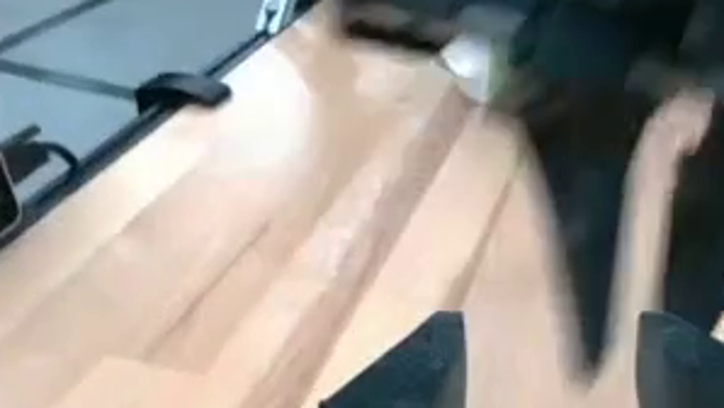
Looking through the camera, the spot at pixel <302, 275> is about 40.4 cm away.
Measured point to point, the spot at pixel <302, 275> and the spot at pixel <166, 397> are 9.3 cm apart.
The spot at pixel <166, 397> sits 34.0 cm from the camera.
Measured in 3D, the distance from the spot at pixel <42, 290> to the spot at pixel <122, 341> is 5.7 cm.
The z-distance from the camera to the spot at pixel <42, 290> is 39.6 cm.
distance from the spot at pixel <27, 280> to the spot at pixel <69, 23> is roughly 259.2 cm
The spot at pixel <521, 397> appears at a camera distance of 33.5 cm.
